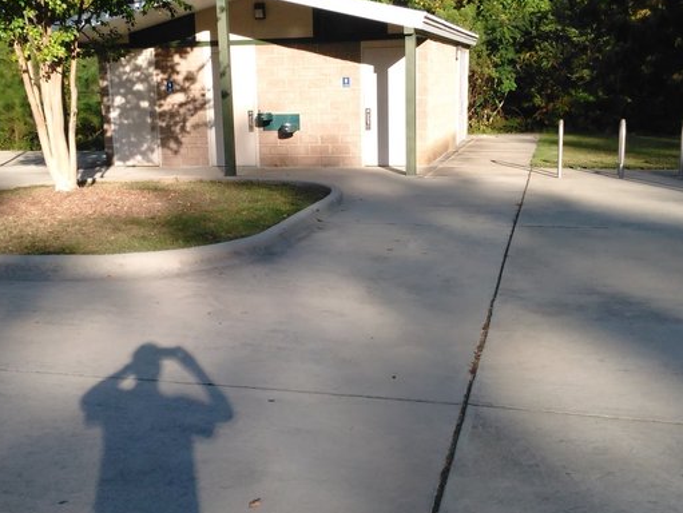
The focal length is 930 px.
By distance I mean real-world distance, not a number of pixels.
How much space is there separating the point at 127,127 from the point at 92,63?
20.8ft

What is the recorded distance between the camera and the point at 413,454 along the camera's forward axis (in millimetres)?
4425

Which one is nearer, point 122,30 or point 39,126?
point 39,126

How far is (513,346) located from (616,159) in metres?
13.3

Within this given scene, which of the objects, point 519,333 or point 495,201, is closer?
point 519,333

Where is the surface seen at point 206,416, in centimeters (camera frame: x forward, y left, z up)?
(494, 72, -85)

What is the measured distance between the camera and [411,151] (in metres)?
15.4

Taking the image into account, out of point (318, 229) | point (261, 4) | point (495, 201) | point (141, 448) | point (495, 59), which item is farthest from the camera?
point (495, 59)

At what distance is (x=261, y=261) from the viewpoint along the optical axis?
881cm

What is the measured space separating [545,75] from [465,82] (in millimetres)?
3439

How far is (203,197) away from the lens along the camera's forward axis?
40.5ft

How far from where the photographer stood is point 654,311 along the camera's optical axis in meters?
6.99

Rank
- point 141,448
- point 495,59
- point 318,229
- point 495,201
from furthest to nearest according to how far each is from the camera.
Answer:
point 495,59, point 495,201, point 318,229, point 141,448

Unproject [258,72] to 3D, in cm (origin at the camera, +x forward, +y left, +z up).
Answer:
(1727, 154, 341)

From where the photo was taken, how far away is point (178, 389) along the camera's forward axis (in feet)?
17.6

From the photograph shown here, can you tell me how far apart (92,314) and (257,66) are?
36.0ft

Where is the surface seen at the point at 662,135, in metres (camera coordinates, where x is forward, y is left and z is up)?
(25.92, -8.78, 3.32)

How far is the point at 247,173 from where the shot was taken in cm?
1655

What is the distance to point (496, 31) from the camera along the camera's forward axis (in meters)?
27.1

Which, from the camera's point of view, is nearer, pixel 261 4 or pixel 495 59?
pixel 261 4

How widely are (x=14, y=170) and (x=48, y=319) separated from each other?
1156 cm

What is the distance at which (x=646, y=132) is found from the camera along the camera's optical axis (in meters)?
26.5

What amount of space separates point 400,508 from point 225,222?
6734 mm
